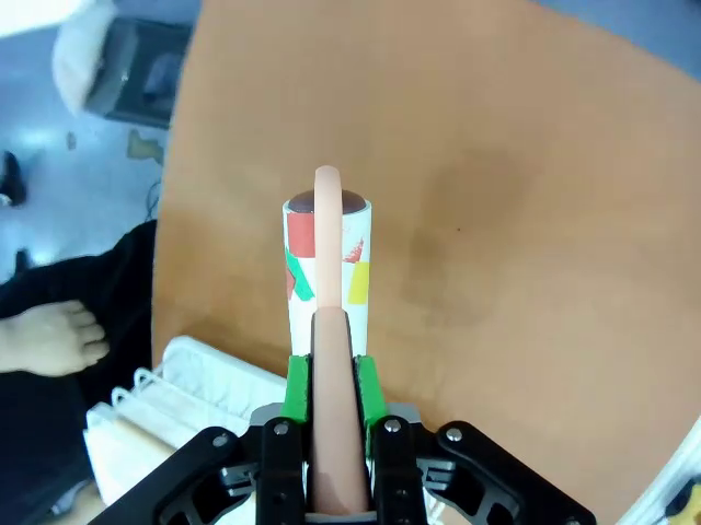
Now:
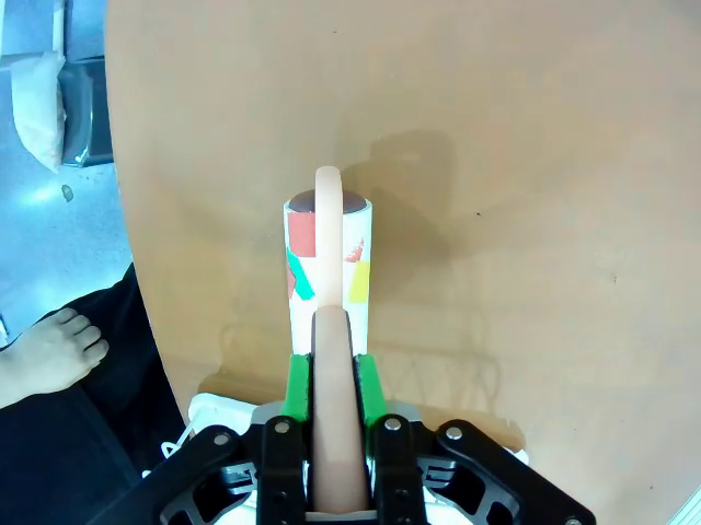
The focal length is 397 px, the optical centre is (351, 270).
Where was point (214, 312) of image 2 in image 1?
[217, 265]
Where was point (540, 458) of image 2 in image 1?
hidden
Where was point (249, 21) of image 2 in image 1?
[321, 33]
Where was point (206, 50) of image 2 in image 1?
[279, 46]
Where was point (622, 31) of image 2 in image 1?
[603, 110]
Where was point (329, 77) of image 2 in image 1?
[372, 94]
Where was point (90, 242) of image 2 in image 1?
[77, 197]
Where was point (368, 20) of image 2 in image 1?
[414, 59]
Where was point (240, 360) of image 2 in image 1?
[227, 314]
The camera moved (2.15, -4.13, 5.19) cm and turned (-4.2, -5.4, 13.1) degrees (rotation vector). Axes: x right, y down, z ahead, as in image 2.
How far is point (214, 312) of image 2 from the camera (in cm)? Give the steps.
Same point in image 1: (217, 265)
Lens distortion: small
Without the rotation = (217, 265) rotated by (4.2, 5.4, -13.1) degrees = (256, 262)
Disparity in y = 262 - 312 = -50 px
Pixels from centre = 262 - 270 = -8 px
Depth = (focal length * move down - pixels from centre * move ahead) / disparity = (397 * (-4.13) - (-8) * 5.19) / (-50) = (-1639.61 - (-41.52)) / (-50) = -1598.09 / (-50) = 32.0 cm
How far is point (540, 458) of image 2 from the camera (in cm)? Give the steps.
Same point in image 1: hidden, so can't triangulate
Depth by eye ≈ 29.6 cm
